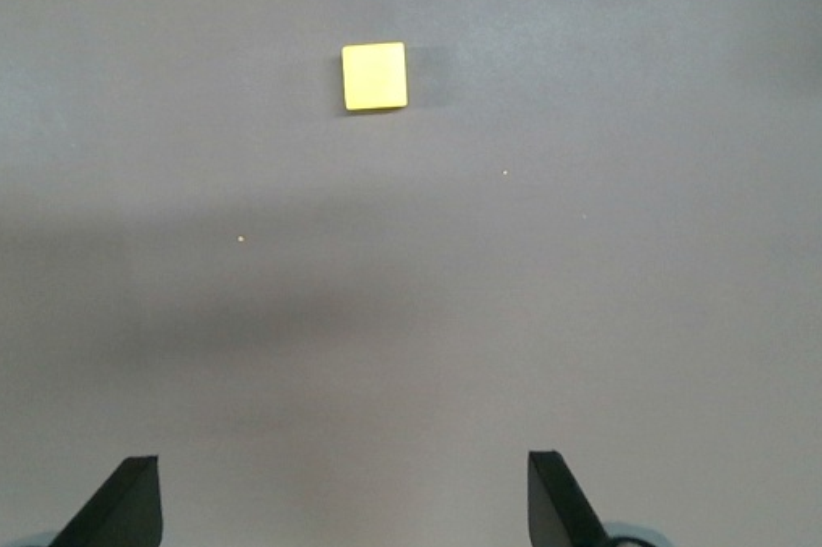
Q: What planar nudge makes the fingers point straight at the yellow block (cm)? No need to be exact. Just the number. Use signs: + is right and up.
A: +0, +16
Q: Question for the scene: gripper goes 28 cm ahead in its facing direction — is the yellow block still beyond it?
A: Yes.
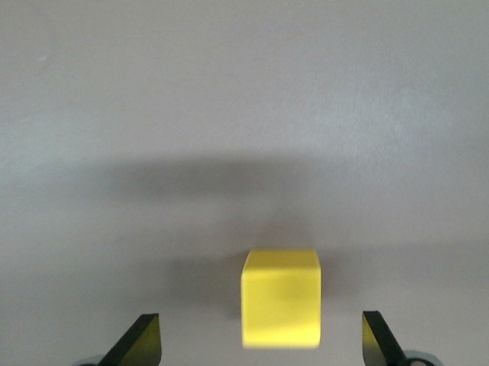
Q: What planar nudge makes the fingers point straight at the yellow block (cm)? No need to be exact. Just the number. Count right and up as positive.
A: +1, +0
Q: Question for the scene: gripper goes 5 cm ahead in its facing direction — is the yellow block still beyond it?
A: No.
